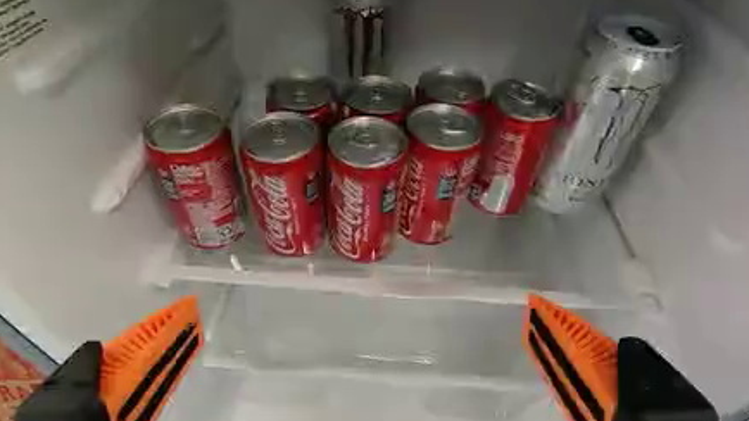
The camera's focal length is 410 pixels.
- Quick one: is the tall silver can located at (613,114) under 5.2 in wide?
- yes
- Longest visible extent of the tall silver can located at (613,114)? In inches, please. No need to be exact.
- ~6 in
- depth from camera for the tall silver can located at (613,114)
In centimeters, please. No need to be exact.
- ~29 cm
